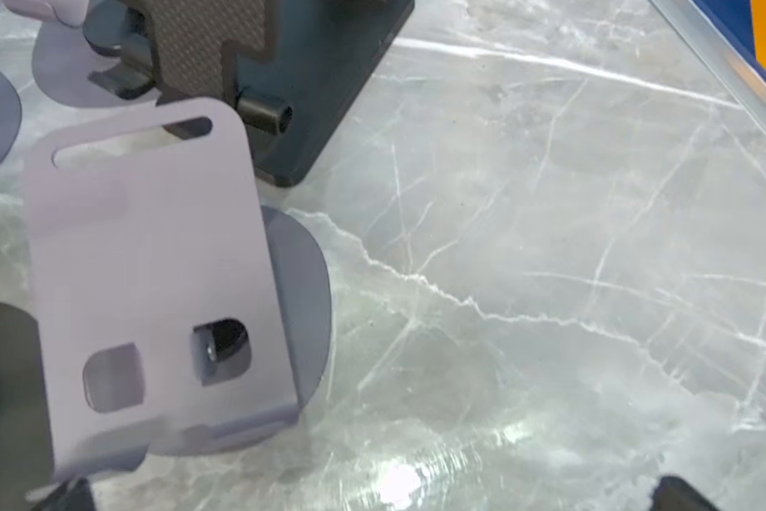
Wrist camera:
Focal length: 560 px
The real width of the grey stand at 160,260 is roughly 0.09 m.
